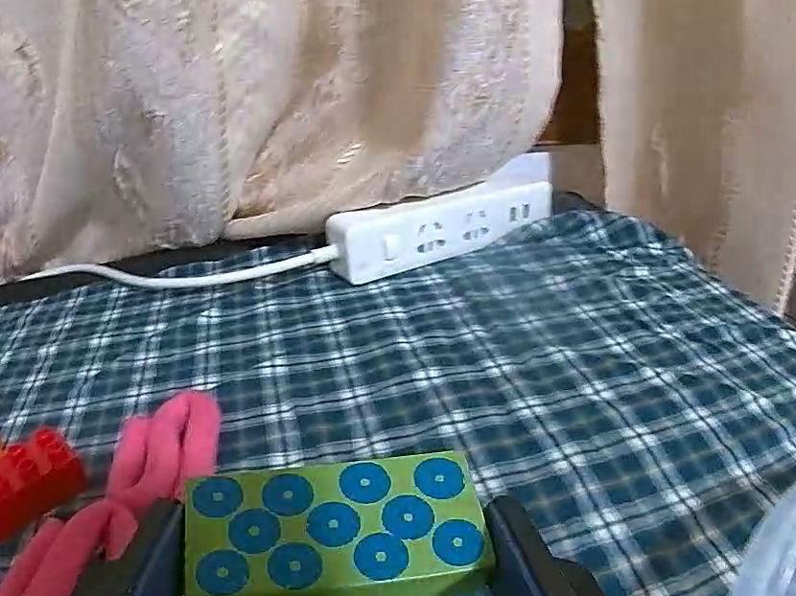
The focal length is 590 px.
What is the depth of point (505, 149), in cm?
39.7
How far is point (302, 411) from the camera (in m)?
0.28
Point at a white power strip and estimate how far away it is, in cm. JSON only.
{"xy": [377, 243], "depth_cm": 39.5}
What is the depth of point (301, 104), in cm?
44.6
